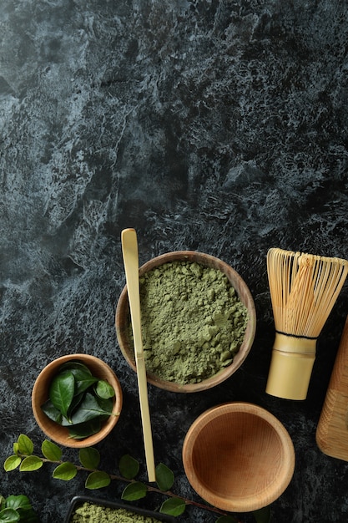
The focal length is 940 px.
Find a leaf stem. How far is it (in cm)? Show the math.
Position in the image: (133, 480)
Endpoints: (18, 452), (242, 522)
Apparent size = √((242 − 18)² + (522 − 452)²) = 235 px
Actual size ≈ 17.8 cm
Depth = focal length × actual size ÷ apparent size = 940 × 17.8 ÷ 235 = 71.2 cm
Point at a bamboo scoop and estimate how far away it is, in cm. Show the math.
Position in the image: (138, 342)
Endpoints: (128, 229), (151, 479)
Apparent size = √((151 − 128)² + (479 − 229)²) = 251 px
Actual size ≈ 17.7 cm
Depth = focal length × actual size ÷ apparent size = 940 × 17.7 ÷ 251 = 66.3 cm
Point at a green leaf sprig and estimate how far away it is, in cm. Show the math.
Position in the image: (78, 400)
Endpoints: (66, 363), (91, 434)
Apparent size = √((91 − 66)² + (434 − 363)²) = 75 px
Actual size ≈ 5.5 cm
Depth = focal length × actual size ÷ apparent size = 940 × 5.5 ÷ 75 = 68.9 cm
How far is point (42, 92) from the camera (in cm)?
71.7
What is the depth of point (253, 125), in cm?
70.4
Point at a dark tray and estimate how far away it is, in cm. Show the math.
Position in the image: (115, 505)
Endpoints: (70, 502), (175, 519)
Apparent size = √((175 − 70)² + (519 − 502)²) = 106 px
Actual size ≈ 7.8 cm
Depth = focal length × actual size ÷ apparent size = 940 × 7.8 ÷ 106 = 69.2 cm
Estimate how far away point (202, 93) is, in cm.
70.7
